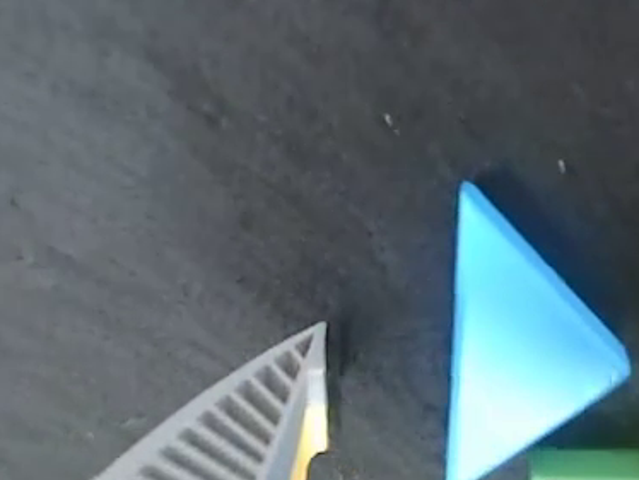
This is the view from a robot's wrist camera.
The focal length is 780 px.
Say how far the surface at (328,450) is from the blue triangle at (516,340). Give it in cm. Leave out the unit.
3.3

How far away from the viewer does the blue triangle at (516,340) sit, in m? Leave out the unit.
0.100

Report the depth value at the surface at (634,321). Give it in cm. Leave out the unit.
9.8

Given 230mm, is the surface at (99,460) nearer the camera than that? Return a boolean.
true

